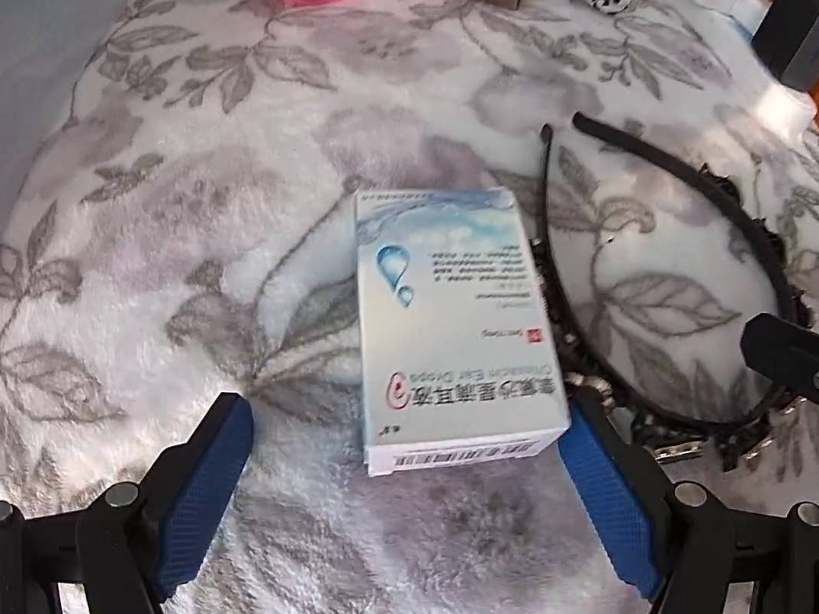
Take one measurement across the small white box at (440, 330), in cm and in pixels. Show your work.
Physical size ≈ 4.5 cm
Edges: (360, 334), (549, 326)
Apparent size = √((549 − 360)² + (334 − 326)²) = 189 px
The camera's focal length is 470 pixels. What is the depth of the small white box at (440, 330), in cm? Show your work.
Distance = focal length × physical size / apparent size = 470 × 4.5 / 189 = 11.2 cm
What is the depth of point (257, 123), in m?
0.18
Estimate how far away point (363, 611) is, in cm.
9.5
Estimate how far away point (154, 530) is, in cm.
6.3
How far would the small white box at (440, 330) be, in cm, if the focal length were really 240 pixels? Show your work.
Distance = focal length × physical size / apparent size = 240 × 4.5 / 189 = 5.7 cm
